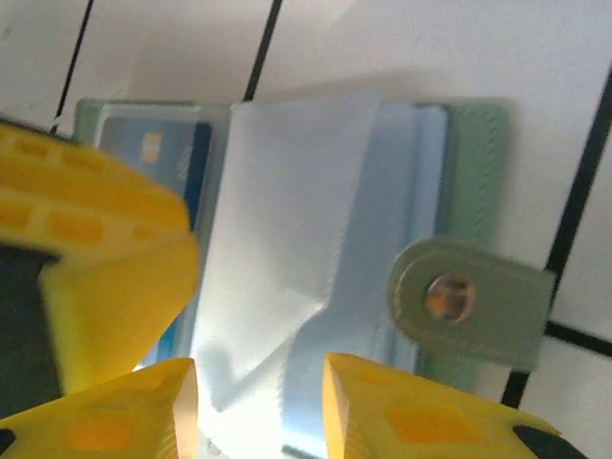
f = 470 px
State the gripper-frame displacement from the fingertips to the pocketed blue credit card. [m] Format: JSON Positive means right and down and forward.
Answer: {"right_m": -0.031, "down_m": -0.016, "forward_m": 0.090}
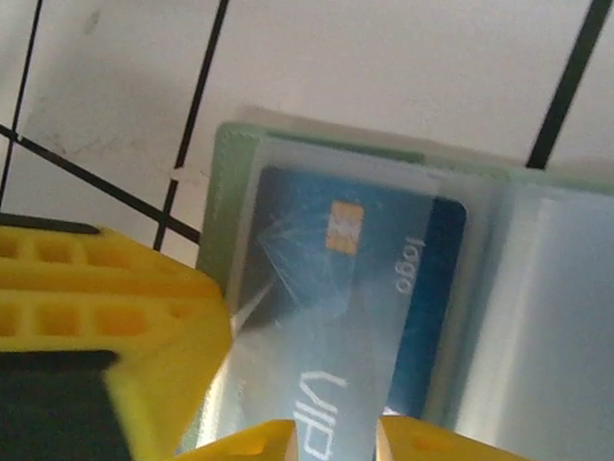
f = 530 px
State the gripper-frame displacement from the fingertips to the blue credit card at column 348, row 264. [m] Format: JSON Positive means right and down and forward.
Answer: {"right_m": 0.003, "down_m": -0.016, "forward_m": 0.038}
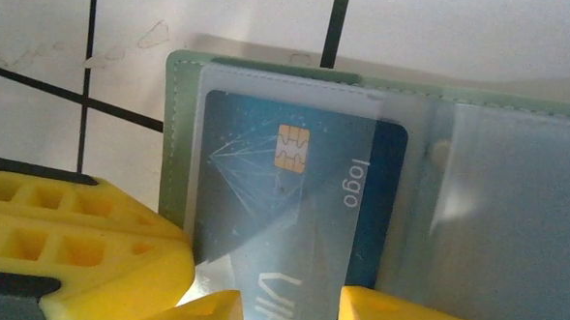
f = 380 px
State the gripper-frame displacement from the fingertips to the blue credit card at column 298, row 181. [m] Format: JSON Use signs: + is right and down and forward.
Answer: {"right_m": 0.002, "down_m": -0.027, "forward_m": 0.016}
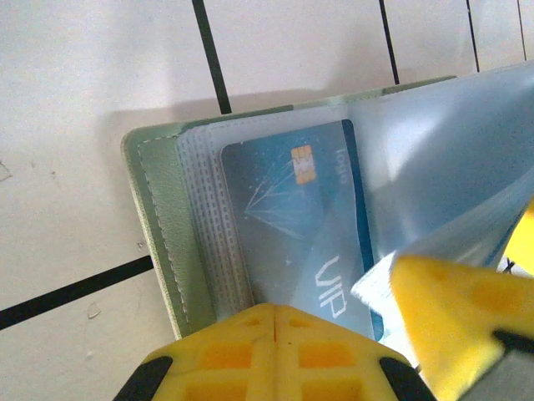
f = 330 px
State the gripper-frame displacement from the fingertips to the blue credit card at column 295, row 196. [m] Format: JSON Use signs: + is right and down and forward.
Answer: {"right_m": 0.008, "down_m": -0.030, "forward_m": 0.021}
